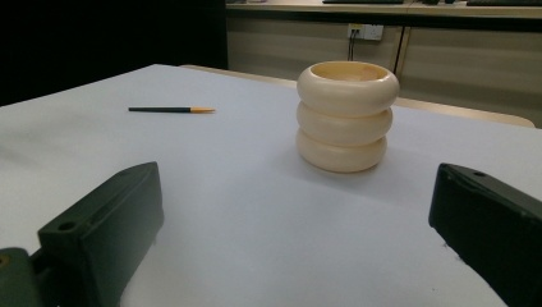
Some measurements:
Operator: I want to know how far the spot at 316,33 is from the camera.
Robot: Approximately 155 cm.
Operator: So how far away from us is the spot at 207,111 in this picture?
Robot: I'd say 45 cm.
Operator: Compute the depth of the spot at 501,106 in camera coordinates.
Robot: 129 cm or so.
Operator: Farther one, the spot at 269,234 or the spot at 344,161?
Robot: My answer is the spot at 344,161.
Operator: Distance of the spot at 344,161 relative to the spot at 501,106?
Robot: It's about 144 cm.
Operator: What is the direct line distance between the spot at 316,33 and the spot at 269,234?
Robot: It's about 153 cm.
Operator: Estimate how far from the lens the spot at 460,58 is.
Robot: That's 129 cm.
